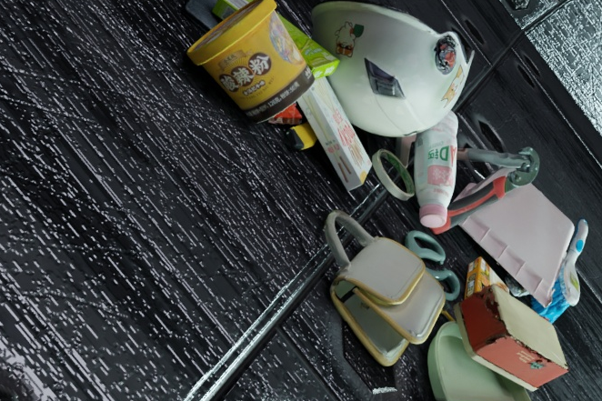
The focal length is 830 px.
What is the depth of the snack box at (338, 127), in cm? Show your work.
Opposite edges: (309, 88), (362, 185)
True span parallel to the image plane ≈ 14.7 cm
Span in the image = sqrt((362 - 309)^2 + (185 - 88)^2) = 111 px
Distance from the camera = focal length * true span / span in the image = 830 * 14.7 / 111 = 109.9 cm
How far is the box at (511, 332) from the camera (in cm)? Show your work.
Opposite edges: (460, 302), (562, 375)
True span parallel to the image plane ≈ 16.7 cm
Span in the image = sqrt((562 - 460)^2 + (375 - 302)^2) = 125 px
Distance from the camera = focal length * true span / span in the image = 830 * 16.7 / 125 = 110.9 cm
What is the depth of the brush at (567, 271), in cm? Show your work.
Opposite edges: (587, 223), (534, 311)
True span parallel to the image plane ≈ 18.7 cm
Span in the image = sqrt((587 - 534)^2 + (311 - 223)^2) = 103 px
Distance from the camera = focal length * true span / span in the image = 830 * 18.7 / 103 = 150.7 cm
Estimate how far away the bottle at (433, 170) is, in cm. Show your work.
Opposite edges: (446, 115), (441, 227)
True span parallel to the image plane ≈ 17.2 cm
Span in the image = sqrt((446 - 441)^2 + (227 - 115)^2) = 112 px
Distance from the camera = focal length * true span / span in the image = 830 * 17.2 / 112 = 127.5 cm
